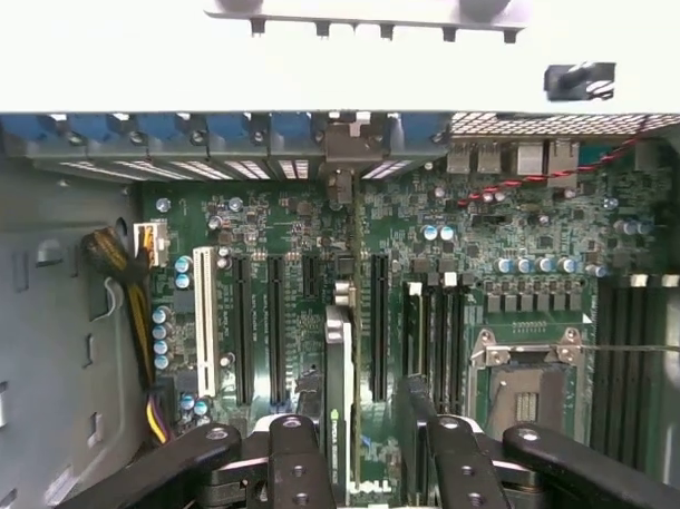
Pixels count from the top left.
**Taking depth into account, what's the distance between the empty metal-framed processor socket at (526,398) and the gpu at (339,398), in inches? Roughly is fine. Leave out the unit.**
6

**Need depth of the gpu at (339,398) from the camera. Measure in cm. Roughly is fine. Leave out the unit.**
20

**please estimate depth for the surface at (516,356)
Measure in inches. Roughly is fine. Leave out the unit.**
11

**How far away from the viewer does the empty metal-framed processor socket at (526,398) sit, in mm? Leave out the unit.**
276

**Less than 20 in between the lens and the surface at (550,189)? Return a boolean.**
True

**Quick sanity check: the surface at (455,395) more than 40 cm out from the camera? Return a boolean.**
False

